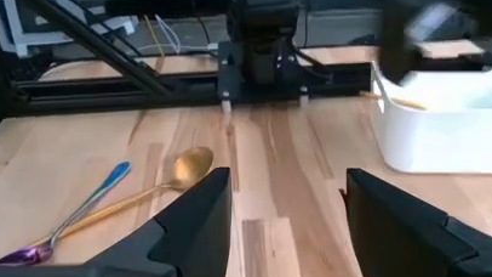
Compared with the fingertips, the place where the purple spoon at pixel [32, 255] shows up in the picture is lower.
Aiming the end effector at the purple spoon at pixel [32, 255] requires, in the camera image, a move down.
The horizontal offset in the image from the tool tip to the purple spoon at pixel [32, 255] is 7.6 inches to the left.
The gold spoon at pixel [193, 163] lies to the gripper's left.
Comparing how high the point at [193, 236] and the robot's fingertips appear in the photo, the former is lower.
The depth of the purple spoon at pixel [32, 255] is 12.5 inches.
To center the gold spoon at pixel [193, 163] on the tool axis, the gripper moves 3.0 inches to the left and 5.3 inches down.
